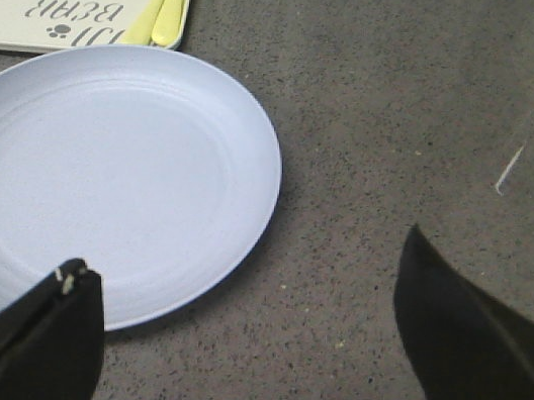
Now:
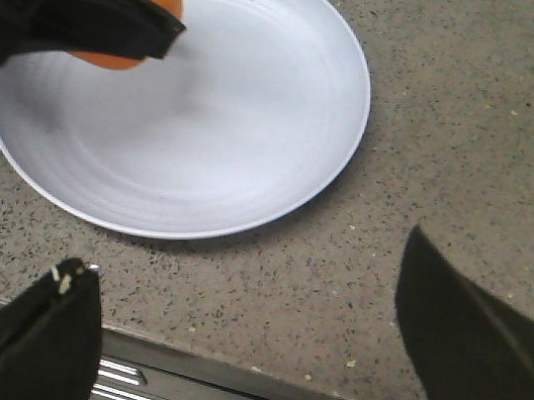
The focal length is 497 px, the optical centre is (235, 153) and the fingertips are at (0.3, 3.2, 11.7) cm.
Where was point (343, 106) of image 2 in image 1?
[259, 171]
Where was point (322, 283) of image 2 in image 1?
[260, 348]
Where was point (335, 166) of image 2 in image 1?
[258, 229]
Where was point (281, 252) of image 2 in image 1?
[218, 323]
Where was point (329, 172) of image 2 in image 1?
[253, 235]
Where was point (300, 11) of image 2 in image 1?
[209, 89]
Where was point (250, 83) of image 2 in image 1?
[170, 163]
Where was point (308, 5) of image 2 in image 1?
[215, 82]
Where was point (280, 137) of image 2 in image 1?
[205, 210]
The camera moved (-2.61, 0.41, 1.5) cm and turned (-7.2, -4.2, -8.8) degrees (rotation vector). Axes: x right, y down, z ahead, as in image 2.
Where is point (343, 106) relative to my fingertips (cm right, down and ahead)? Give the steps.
In image 1: (259, 171)
Lens distortion: small
Corrected for the turn = (259, 171) rotated by (7.2, 4.2, 8.8) degrees = (297, 115)
Parallax in x = 297 - 343 = -46 px
Pixels from centre = 297 - 235 = 62 px
Depth = (focal length · move right - pixels from centre · move ahead) / parallax = (497 · (-2.61) - 62 · 1.5) / (-46) = (-1297.17 - 93) / (-46) = -1390.17 / (-46) = 30.2 cm
Right of the camera = (x - centre x) · depth / focal length = (343 - 235) · 30.2 / 497 = 6.6 cm
Down from the camera = (y - centre y) · depth / focal length = (106 - 153) · 30.2 / 497 = -2.9 cm
Offset = (right, down, depth) - fingertips = (6.6, -2.9, 30.2) - (0.3, 3.2, 11.7) = (6.3, -6.1, 18.5) cm
Would closing now pinch that exact spot? no
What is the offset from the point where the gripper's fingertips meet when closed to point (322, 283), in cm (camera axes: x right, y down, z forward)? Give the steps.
In image 1: (260, 348)
Lens distortion: small
Corrected for the turn = (260, 348) rotated by (7.2, 4.2, 8.8) degrees = (270, 284)
Parallax in x = 270 - 322 = -52 px
Pixels from centre = 270 - 235 = 35 px
Depth = (focal length · move right - pixels from centre · move ahead) / parallax = (497 · (-2.61) - 35 · 1.5) / (-52) = (-1297.17 - 52.5) / (-52) = -1349.67 / (-52) = 26.0 cm
Right of the camera = (x - centre x) · depth / focal length = (322 - 235) · 26.0 / 497 = 4.6 cm
Down from the camera = (y - centre y) · depth / focal length = (283 - 153) · 26.0 / 497 = 6.8 cm
Offset = (right, down, depth) - fingertips = (4.6, 6.8, 26.0) - (0.3, 3.2, 11.7) = (4.3, 3.6, 14.3) cm
Would closing now pinch that exact spot? no
